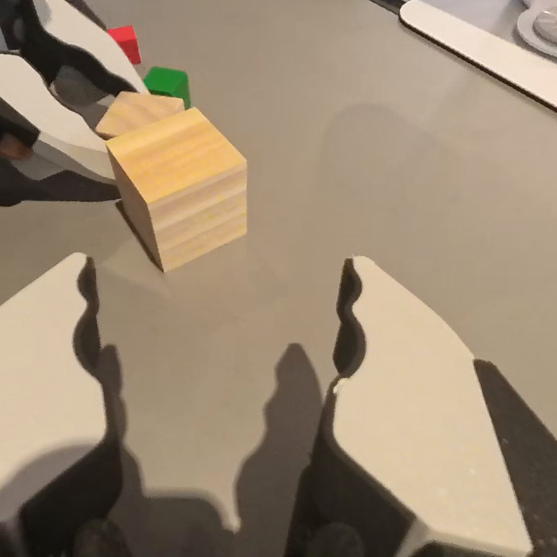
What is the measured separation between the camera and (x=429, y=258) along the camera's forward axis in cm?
24.8

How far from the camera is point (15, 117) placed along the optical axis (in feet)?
0.67

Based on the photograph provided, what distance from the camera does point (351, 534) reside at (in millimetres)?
60

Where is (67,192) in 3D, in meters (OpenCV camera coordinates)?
(-0.129, -0.052, 0.263)

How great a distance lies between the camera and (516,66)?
1.158 ft

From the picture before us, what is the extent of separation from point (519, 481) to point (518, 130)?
297mm

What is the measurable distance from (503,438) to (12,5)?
27.7 cm

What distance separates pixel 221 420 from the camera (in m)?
0.19

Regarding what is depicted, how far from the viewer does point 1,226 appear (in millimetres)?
244

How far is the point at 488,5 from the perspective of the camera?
406mm

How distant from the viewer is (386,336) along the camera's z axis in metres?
0.10

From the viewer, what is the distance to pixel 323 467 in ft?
0.25

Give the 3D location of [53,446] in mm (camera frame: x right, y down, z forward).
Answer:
(-35, 26, 66)

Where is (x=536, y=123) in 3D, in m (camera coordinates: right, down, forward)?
(0.162, -0.099, 0.319)
